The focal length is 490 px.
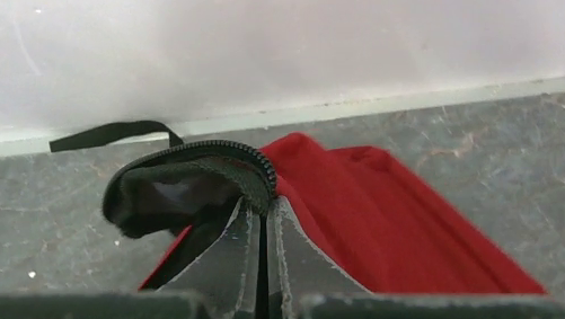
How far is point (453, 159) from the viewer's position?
553mm

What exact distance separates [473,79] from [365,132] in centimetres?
14.5

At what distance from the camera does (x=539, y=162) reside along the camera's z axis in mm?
544

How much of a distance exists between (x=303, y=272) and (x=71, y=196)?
541 millimetres

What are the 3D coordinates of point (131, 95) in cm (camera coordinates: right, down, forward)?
(-17.4, -7.4, 55.6)

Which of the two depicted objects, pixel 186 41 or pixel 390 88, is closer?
pixel 186 41

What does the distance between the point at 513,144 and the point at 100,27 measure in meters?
0.46

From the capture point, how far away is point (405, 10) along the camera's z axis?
0.47 m

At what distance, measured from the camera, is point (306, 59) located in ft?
1.73

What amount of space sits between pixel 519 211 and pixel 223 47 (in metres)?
0.36

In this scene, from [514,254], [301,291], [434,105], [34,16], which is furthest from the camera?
[434,105]

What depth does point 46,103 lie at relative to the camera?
0.56m

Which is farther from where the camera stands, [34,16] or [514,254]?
[514,254]

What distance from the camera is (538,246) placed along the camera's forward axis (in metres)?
0.51

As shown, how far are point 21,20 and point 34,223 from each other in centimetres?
23.6

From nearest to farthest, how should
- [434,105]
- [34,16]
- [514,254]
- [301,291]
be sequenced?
1. [301,291]
2. [34,16]
3. [514,254]
4. [434,105]

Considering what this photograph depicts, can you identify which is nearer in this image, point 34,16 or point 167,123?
point 34,16

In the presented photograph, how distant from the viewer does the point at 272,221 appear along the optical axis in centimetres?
11.8

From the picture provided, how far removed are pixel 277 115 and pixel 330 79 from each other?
0.08 metres

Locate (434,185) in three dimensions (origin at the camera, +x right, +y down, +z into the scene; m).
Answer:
(0.167, 0.028, 0.541)

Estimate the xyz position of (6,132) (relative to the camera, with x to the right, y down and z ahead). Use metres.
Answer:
(-0.348, -0.034, 0.601)

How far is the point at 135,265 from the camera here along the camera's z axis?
525mm

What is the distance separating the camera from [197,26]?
46.9cm
